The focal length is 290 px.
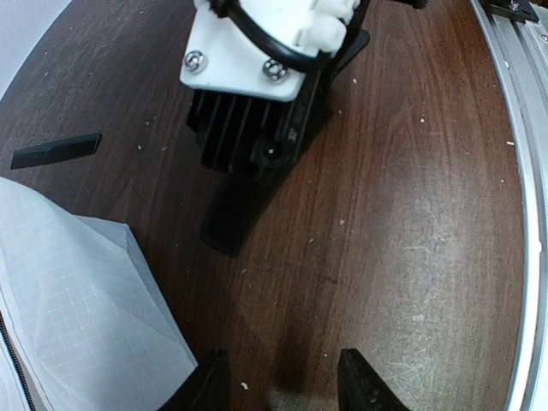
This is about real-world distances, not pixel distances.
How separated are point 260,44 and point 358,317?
5.20 inches

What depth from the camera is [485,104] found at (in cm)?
16.4

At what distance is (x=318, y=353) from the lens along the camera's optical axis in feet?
0.456

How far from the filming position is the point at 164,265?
168mm

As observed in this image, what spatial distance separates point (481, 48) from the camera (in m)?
0.179

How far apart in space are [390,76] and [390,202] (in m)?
0.097

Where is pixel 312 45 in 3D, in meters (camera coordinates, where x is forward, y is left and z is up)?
(0.065, -0.008, 0.043)

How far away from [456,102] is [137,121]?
9.72 inches

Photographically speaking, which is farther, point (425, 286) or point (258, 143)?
point (425, 286)

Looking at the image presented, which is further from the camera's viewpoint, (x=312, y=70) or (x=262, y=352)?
(x=262, y=352)

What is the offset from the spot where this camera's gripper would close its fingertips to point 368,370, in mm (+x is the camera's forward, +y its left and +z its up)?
(-18, -25, 6)

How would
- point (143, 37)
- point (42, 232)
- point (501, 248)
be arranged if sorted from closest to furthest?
1. point (42, 232)
2. point (501, 248)
3. point (143, 37)

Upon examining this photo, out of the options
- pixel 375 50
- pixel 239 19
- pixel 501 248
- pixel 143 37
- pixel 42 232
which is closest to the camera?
pixel 239 19

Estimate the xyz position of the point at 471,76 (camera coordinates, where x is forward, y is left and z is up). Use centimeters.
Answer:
(17.2, -14.7, 10.6)

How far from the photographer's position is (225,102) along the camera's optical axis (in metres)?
0.076

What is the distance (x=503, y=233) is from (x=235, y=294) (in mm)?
163

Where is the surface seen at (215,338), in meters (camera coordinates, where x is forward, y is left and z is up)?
(0.150, 0.037, -0.070)

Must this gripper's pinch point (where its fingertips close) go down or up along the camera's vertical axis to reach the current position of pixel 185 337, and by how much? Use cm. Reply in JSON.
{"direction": "down", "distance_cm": 1.9}

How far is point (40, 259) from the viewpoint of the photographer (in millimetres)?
94

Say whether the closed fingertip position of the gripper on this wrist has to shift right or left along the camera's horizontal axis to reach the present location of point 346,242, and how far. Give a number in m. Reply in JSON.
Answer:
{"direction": "right", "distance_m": 0.034}

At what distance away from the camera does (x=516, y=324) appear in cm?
12.1

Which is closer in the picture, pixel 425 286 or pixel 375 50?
pixel 425 286

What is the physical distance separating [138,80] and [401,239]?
25.6 cm

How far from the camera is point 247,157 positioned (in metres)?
0.075

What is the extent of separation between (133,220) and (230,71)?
148 mm

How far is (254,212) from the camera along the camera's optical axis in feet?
0.545

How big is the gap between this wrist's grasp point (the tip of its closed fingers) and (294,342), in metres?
0.052
